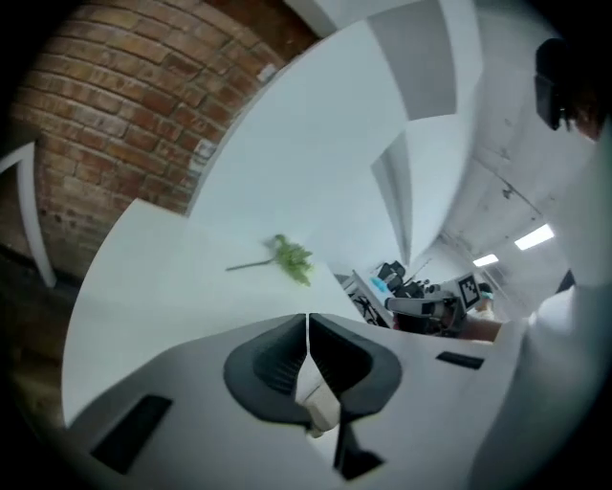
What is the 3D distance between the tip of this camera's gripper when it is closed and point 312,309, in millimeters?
304

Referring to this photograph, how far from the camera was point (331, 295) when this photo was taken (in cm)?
51.3

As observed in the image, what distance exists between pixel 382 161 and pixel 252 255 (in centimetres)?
58.4

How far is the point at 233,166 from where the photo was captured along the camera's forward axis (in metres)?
0.27

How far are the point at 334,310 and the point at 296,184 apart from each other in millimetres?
404

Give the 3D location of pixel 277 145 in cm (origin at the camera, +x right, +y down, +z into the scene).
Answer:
(-5.8, -21.1, 28.2)

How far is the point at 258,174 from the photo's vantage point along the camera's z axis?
309 millimetres

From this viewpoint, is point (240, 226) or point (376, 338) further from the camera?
point (240, 226)

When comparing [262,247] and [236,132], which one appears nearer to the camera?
[236,132]

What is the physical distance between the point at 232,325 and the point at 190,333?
0.07 meters

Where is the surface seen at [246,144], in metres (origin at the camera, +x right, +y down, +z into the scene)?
(-0.119, -0.199, 0.252)

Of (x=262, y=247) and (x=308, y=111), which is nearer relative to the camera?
(x=308, y=111)

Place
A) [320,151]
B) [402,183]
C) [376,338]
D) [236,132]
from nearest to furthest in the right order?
[376,338] → [236,132] → [320,151] → [402,183]

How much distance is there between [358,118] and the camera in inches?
11.45

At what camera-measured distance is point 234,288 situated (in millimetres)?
259

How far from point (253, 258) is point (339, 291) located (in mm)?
396

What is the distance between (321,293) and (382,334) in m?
0.44

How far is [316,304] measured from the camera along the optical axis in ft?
1.35

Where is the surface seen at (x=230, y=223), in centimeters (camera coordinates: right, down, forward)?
(-19.3, -4.9, 35.4)

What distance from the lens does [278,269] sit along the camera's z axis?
415 millimetres

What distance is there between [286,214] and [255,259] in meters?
0.16

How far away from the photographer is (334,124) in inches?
11.36

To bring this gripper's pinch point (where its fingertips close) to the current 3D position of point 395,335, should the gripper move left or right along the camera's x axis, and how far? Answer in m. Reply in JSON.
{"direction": "right", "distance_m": 0.039}

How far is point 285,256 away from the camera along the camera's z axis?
0.46 meters

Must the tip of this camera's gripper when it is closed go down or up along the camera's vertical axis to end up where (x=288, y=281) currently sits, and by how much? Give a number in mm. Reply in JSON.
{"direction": "down", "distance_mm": 61}

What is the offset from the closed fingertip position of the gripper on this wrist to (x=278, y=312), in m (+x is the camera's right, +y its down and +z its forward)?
(-0.065, 0.103, 0.190)

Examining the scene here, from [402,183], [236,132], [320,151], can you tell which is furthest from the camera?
[402,183]
